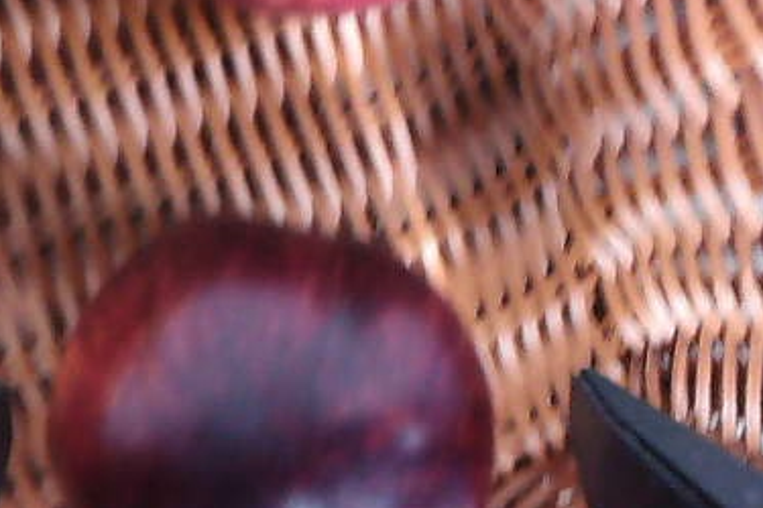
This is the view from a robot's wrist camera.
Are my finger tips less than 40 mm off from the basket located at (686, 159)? Nope
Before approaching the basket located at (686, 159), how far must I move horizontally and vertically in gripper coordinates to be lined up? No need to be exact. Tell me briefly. It's 62 mm to the right and 22 mm up.
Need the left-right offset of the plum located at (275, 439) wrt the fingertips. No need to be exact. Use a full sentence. Relative to the jaws, the side-to-side position of the plum located at (275, 439) is 3 mm to the left.
